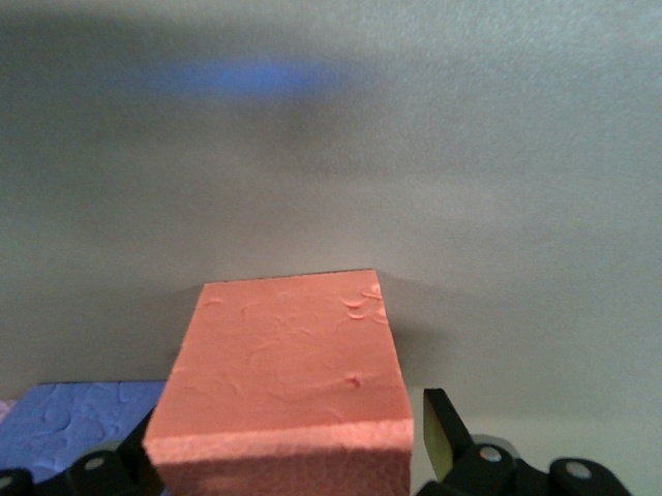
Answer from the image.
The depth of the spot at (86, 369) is 6.1 inches.
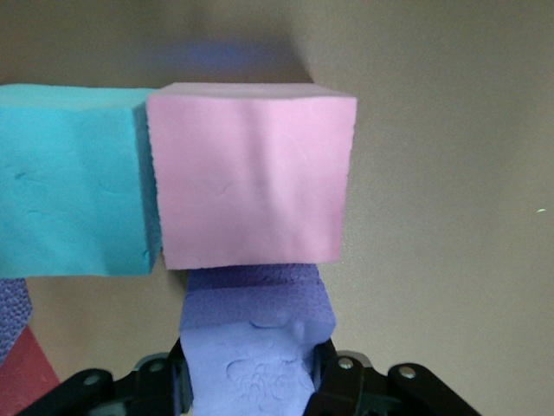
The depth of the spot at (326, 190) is 4.4 inches.
